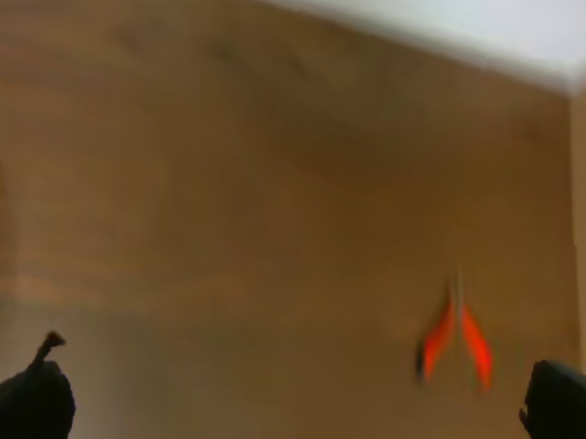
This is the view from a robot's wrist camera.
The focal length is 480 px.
> From the camera, how far is the spot at column 122, row 120 in cm?
44.9 cm.
> Which is closest to the camera between the spot at column 260, row 398 and the spot at column 553, row 392?
The spot at column 553, row 392.
> Report the depth value at the spot at column 230, row 142. Measure in cm.
47.6 cm.
> What's the z-distance of the spot at column 497, row 294 from the camera in cm?
53.3 cm.
> From where this photo was taken, how far away is the spot at column 460, row 43 in cm?
57.6 cm.
